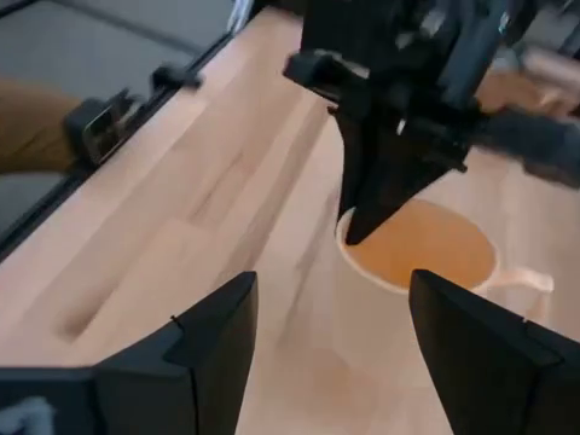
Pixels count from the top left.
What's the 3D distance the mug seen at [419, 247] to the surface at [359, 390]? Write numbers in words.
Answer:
One hundred twenty-eight millimetres.
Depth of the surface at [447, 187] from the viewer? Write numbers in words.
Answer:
Four hundred sixty millimetres.
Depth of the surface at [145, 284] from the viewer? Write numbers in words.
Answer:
Three hundred twenty-two millimetres.
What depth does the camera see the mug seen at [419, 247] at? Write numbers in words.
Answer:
Two hundred forty-seven millimetres.
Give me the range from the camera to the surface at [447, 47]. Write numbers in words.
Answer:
One hundred eighty-seven millimetres.
